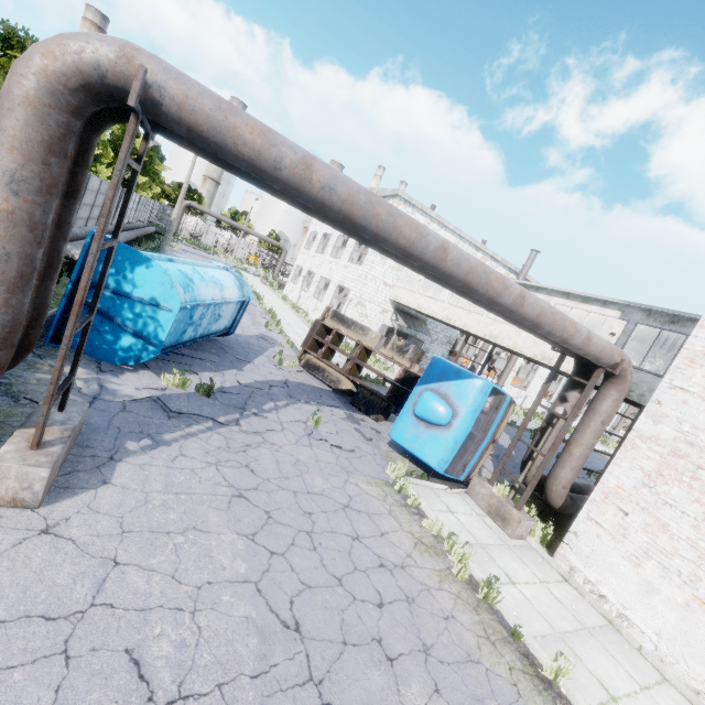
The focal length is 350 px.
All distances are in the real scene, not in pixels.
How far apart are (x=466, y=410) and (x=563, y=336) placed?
3122 millimetres

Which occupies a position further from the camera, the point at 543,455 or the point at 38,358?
the point at 543,455

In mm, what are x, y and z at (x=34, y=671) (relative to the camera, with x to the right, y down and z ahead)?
(-2712, 2721, 3008)

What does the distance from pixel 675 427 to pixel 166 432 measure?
10520mm

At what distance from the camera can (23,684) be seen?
114 inches

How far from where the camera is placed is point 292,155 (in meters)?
4.27

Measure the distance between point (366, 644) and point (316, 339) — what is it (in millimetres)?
11577

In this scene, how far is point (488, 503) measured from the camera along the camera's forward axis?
9.66m

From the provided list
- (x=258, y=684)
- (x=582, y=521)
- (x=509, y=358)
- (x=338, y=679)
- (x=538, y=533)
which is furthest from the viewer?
(x=509, y=358)

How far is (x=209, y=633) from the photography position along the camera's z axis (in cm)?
387

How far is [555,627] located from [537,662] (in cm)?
131

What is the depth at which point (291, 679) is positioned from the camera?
12.4 ft

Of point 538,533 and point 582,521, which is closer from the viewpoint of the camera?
point 582,521

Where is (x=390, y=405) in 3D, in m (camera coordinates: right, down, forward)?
(1.38, 1.94, 12.83)

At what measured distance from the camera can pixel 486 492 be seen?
32.2 ft

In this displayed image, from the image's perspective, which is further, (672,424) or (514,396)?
(514,396)

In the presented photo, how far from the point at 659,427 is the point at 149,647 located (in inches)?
384

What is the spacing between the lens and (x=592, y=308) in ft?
44.8

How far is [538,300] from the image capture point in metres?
6.75

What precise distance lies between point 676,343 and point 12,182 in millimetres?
19341

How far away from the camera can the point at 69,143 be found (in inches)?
144

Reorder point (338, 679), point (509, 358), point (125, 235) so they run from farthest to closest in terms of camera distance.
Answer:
point (509, 358), point (125, 235), point (338, 679)

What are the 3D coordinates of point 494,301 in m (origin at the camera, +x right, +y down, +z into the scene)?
(2.56, -0.93, 6.37)
